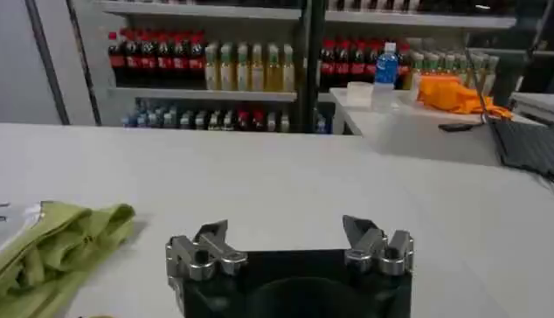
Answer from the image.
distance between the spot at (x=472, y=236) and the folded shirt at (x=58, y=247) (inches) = 19.9
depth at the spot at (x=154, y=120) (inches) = 56.0
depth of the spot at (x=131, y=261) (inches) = 12.7
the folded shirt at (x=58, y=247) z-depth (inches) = 12.4
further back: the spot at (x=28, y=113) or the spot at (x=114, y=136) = spot at (x=28, y=113)
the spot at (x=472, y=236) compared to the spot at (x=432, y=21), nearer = spot at (x=472, y=236)
